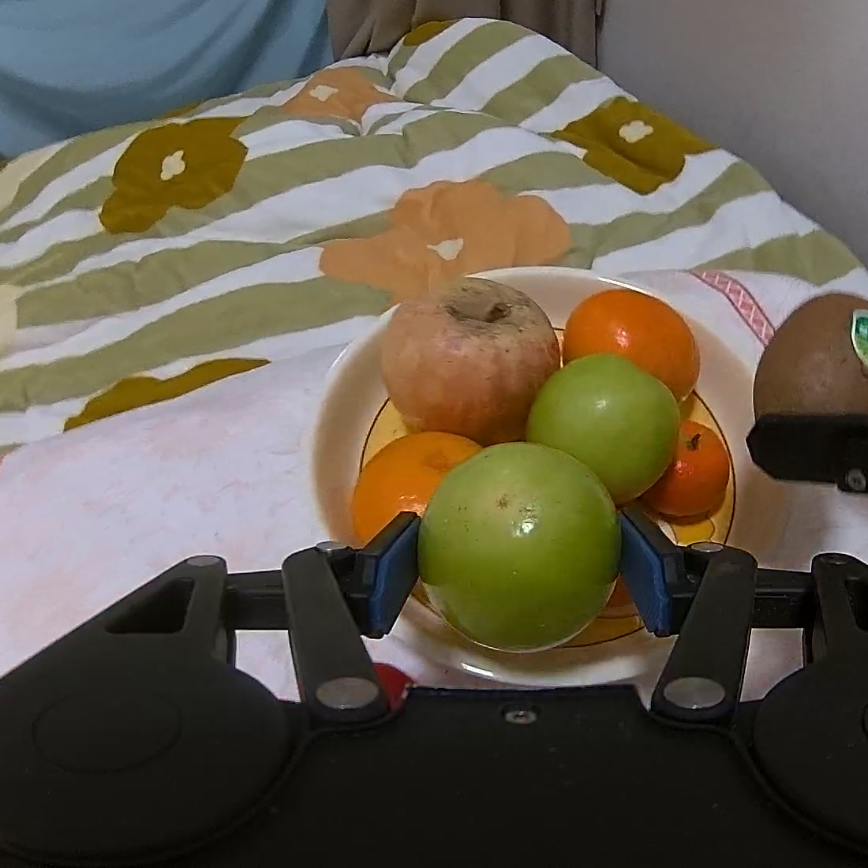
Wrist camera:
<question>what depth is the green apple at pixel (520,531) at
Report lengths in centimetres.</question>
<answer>13.1 cm</answer>
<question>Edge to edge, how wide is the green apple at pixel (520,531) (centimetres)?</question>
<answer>5.0 cm</answer>
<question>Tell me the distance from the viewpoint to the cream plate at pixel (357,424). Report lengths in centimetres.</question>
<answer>24.8 cm</answer>
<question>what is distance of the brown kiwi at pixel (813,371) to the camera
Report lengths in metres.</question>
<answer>0.142 m</answer>
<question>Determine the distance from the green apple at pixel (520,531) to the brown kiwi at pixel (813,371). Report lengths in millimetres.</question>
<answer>87 mm</answer>
